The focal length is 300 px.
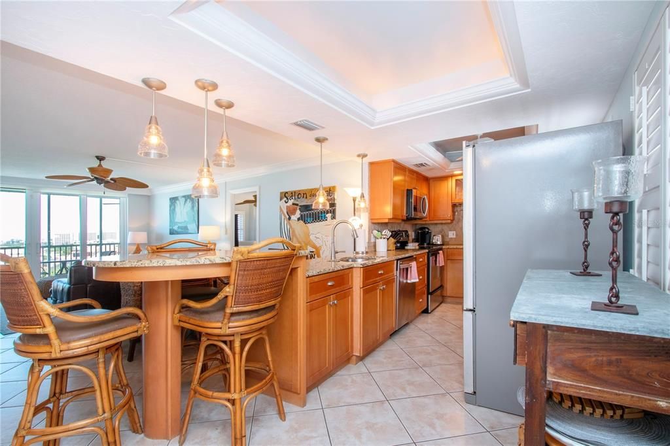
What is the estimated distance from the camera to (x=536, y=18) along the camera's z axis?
4.63ft

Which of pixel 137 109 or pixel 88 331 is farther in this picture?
pixel 137 109

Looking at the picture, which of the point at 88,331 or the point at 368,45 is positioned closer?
the point at 88,331

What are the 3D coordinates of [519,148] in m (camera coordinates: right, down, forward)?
(1.18, -0.48, 1.91)

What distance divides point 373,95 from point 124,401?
290cm

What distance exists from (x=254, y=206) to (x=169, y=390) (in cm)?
688

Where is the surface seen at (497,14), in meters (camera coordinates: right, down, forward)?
(0.79, -1.02, 1.46)

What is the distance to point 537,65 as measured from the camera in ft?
5.93

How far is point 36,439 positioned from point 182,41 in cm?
198

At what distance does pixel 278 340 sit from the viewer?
6.86ft

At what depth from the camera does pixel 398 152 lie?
382 cm

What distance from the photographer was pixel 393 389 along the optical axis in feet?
7.52

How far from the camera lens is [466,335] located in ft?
6.83

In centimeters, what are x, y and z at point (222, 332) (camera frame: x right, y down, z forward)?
(-58, 57, 155)

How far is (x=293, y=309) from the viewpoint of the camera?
2002mm

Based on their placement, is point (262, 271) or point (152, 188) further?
point (152, 188)

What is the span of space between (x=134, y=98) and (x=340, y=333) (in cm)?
278

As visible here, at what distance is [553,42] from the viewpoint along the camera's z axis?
62.2 inches

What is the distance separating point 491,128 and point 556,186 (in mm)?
1370

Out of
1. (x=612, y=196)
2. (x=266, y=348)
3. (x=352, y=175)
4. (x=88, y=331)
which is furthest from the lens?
(x=352, y=175)

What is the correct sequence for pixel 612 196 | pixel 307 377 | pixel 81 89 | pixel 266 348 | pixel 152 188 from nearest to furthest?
pixel 612 196 → pixel 266 348 → pixel 307 377 → pixel 81 89 → pixel 152 188

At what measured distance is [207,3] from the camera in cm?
143

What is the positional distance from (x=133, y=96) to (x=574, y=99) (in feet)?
11.9
